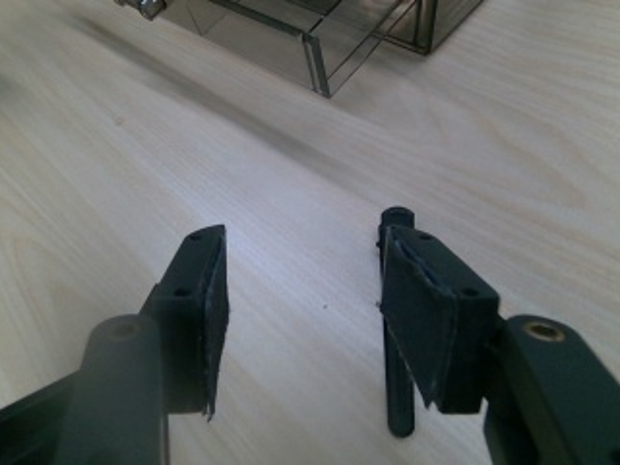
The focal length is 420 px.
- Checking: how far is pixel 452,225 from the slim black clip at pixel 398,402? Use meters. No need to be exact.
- around 0.07 m
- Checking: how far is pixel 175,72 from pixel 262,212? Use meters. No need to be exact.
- around 0.11 m
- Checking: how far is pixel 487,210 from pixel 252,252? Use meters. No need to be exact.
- around 0.09 m
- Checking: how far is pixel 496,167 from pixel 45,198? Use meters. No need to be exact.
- around 0.22 m
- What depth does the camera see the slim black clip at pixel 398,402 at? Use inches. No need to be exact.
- around 6 in
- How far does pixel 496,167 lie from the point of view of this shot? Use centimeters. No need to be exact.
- around 18 cm
